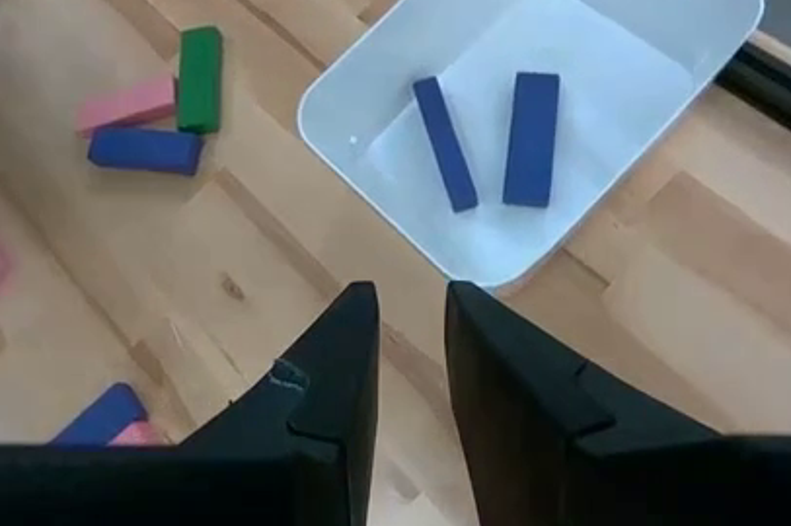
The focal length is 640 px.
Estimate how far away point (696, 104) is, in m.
0.352
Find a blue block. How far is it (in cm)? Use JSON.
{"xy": [451, 160], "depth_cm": 34.8}
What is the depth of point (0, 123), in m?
0.464
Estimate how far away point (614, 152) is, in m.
0.348
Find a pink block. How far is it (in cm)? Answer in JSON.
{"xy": [143, 104], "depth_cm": 42.1}
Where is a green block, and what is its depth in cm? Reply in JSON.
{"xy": [199, 41], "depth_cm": 42.9}
